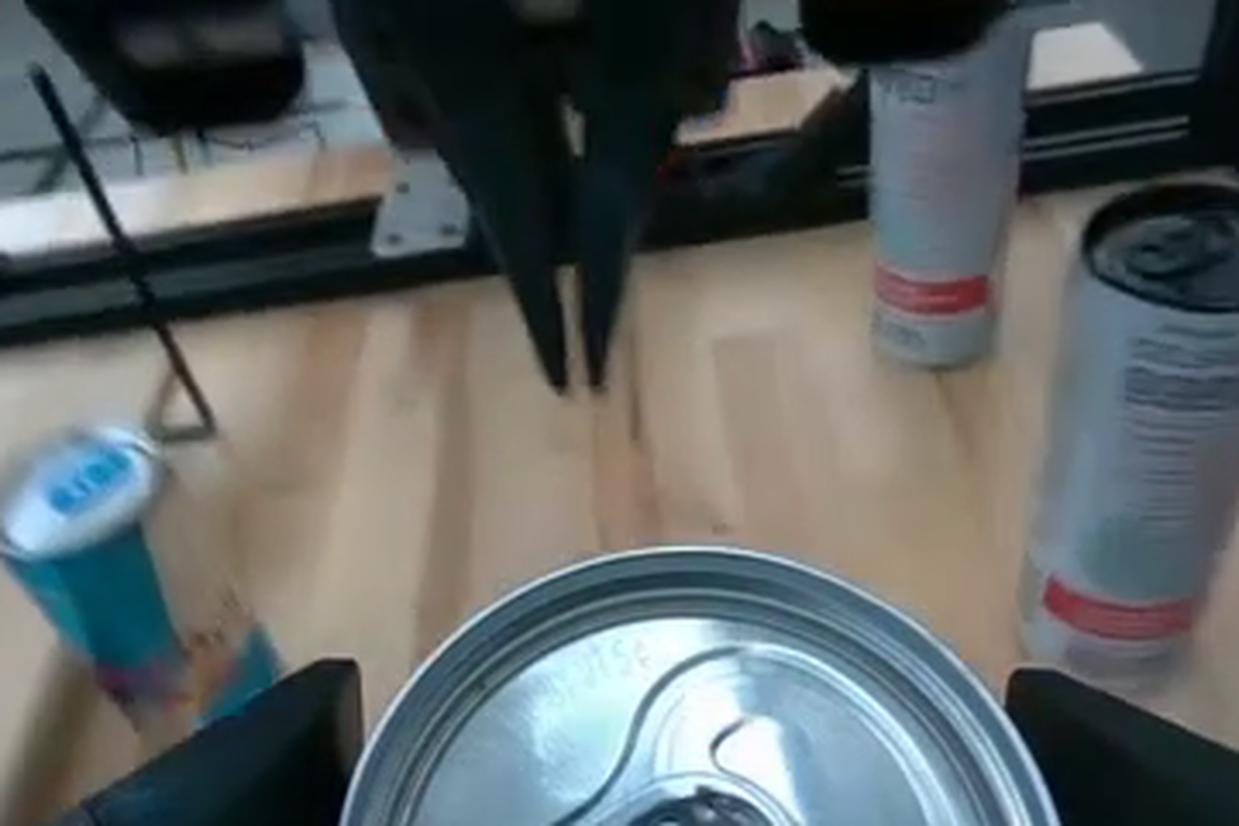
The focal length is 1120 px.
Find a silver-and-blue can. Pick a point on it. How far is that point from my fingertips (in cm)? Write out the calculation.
Where the fingertips would meet: at (688, 714), depth ≈ 11.0 cm
Silver-and-blue can: at (118, 562), depth ≈ 30.5 cm
Ahead = object depth − fingertip depth = 30.5 − 11.0 = 19.5 cm
Right of the fingertips ≈ -13.8 cm
Down from the fingertips ≈ -0.7 cm
Distance = √(ahead² + right² + down²) = √(19.5² + (-13.8)² + (-0.7)²) = 23.9 cm
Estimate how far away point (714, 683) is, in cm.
9.1
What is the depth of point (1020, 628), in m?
0.379
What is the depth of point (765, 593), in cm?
9.4
